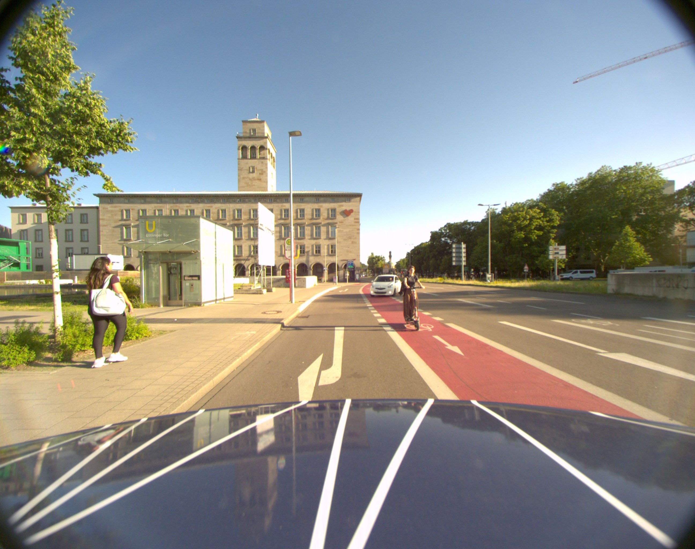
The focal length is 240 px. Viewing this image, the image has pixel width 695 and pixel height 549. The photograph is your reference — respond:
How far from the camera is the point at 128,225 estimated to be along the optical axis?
180ft

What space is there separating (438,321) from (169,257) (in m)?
12.0

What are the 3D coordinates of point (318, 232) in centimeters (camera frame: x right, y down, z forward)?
(-704, -1017, 5600)

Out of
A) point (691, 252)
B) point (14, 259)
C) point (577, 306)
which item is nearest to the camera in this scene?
point (577, 306)

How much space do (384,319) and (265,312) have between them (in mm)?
4902

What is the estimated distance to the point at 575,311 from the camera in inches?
364

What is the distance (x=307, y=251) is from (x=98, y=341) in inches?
2073

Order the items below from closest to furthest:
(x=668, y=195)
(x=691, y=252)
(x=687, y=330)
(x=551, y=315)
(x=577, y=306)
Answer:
1. (x=687, y=330)
2. (x=551, y=315)
3. (x=577, y=306)
4. (x=691, y=252)
5. (x=668, y=195)

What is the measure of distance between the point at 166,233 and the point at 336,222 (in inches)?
1812

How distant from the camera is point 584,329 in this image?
660cm

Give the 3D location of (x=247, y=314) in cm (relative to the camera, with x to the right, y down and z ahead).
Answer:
(-407, 150, 976)

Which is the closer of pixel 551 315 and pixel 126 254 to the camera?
pixel 551 315

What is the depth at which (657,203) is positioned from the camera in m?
50.4

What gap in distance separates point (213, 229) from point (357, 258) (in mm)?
44579

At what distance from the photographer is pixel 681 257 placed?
174 ft

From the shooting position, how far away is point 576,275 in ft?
145

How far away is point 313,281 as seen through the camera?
3340cm

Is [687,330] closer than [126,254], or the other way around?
[687,330]

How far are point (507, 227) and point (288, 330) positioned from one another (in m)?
59.0

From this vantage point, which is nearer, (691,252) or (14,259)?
(691,252)

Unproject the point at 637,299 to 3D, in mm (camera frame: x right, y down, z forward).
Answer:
(13050, 1002, 11047)

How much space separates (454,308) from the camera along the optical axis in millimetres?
10834

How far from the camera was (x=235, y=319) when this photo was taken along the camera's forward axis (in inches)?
344
